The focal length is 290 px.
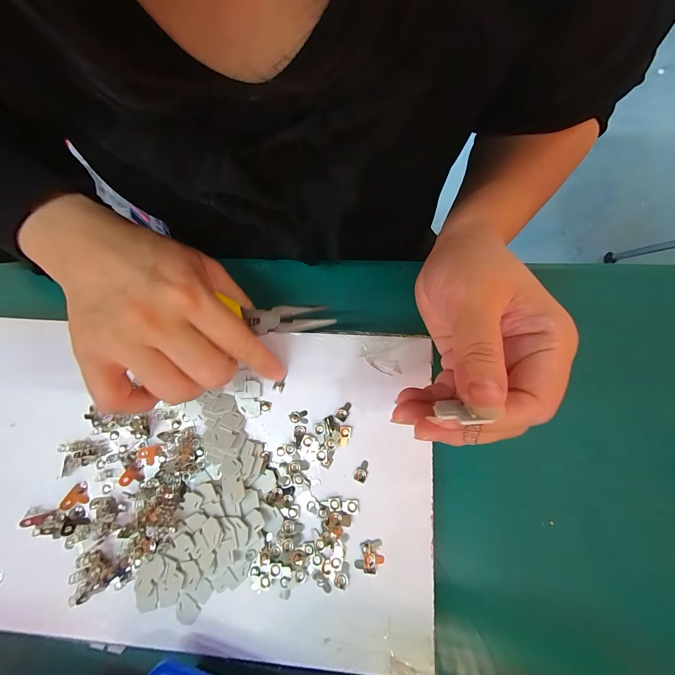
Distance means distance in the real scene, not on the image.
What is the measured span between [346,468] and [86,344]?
0.548 ft

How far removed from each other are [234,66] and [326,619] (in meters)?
0.313

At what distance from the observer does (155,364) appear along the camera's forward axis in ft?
0.511

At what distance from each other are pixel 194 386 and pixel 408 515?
0.516ft

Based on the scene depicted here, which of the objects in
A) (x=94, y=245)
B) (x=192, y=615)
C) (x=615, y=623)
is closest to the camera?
(x=94, y=245)

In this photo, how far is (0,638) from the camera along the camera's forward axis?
0.227m

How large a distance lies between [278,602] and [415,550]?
9.2 centimetres

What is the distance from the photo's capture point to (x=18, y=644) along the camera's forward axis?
229 mm

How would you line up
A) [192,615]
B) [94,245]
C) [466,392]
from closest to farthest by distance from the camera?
[466,392]
[94,245]
[192,615]

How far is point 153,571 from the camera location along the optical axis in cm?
18.7

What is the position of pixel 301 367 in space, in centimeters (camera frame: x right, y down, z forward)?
(-2.7, 2.2, 21.8)

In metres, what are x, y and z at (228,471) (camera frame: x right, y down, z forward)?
(-0.074, 0.090, 0.198)

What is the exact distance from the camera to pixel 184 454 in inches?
8.04

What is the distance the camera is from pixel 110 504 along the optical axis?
0.655 ft

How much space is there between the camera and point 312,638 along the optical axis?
17.9 cm

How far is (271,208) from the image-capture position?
6.66 inches

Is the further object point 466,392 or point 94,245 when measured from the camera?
point 94,245

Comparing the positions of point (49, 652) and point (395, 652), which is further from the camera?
point (49, 652)

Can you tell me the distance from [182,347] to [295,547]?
0.144 metres

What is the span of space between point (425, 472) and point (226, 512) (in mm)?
134

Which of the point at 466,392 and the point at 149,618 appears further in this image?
the point at 149,618

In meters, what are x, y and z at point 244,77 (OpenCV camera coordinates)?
(-0.047, -0.132, 0.148)

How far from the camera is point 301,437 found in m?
0.204
